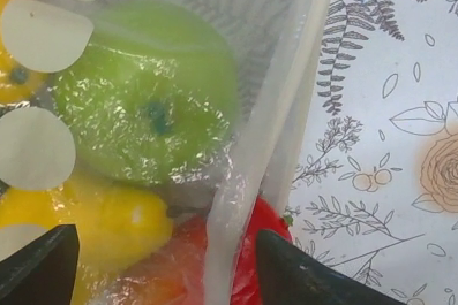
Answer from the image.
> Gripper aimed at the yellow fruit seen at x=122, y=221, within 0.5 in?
No.
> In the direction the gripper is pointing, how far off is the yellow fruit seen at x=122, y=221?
Close to 0.8 in.
